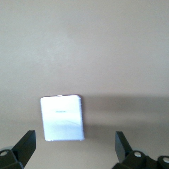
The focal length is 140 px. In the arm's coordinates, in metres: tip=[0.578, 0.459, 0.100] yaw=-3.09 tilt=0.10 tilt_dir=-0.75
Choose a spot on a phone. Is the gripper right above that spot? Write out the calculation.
Phone: pixel (62, 118)
Going straight down, the gripper lands at: (83, 113)
Offset right in the picture ≈ -0.040 m
Offset up in the picture ≈ -0.007 m
Picture right, in the arm's axes = (cos(yaw), sin(yaw)) = (cos(-3.09), sin(-3.09)) = (-0.999, -0.052)
Picture up, in the arm's axes = (-sin(yaw), cos(yaw)) = (0.052, -0.999)
Move = offset right × picture right + offset up × picture up = -0.040 × (-0.999, -0.052) + (-0.007) × (0.052, -0.999) = (0.040, 0.009) m
New position = tip + move = (0.578, 0.459) + (0.040, 0.009) = (0.618, 0.468) m
Distance to move = √(0.040² + 0.009²) = 0.041 m
Lined up (within 0.02 m)? 0.041 ≥ 0.02, so no
